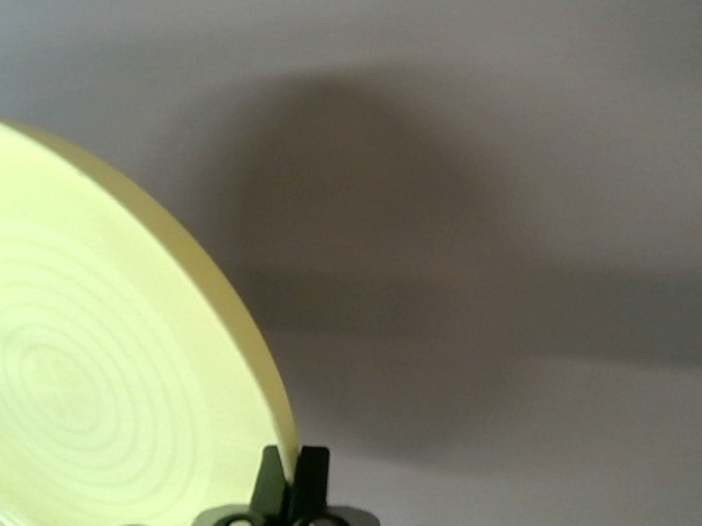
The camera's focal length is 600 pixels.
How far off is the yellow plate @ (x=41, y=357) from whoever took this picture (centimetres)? 19.4 cm
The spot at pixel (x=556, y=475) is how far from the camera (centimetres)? 27.1 cm
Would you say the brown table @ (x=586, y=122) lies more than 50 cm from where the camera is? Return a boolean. False
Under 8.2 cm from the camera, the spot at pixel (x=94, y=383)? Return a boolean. False
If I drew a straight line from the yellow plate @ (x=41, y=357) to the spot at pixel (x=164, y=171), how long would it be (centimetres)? 11.0 cm
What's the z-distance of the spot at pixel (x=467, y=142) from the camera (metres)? 0.217 m
